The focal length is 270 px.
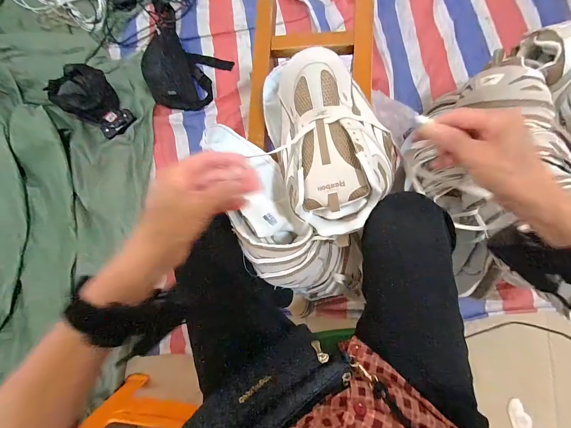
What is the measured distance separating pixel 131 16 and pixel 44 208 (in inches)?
27.24

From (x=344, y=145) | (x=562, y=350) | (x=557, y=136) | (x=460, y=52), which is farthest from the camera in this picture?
(x=460, y=52)

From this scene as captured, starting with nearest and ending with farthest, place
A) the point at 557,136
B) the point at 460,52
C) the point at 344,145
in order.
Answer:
the point at 344,145 < the point at 557,136 < the point at 460,52

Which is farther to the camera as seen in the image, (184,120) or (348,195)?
(184,120)

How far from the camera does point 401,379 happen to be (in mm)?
326

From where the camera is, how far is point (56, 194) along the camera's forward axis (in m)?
0.814

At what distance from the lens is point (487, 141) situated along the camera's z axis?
244 millimetres

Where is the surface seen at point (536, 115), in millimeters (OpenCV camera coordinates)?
(415, -162, 442)

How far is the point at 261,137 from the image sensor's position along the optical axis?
48.4cm

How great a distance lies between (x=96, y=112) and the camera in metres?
0.825

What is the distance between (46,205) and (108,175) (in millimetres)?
208

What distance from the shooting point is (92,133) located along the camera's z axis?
0.835 metres

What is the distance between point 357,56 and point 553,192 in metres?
0.387

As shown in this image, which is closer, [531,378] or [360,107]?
[360,107]

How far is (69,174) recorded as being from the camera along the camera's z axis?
0.807 meters

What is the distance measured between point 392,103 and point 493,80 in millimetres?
191

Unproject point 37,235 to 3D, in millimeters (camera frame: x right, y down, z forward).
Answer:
(-766, 65, 826)

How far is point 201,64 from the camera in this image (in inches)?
34.21

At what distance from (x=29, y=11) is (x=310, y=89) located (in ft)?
4.102

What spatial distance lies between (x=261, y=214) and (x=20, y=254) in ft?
2.897

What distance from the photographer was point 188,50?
86.9cm

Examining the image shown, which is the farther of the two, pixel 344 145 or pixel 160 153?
pixel 160 153

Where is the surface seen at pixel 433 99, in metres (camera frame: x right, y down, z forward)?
(0.427, -0.329, 0.769)
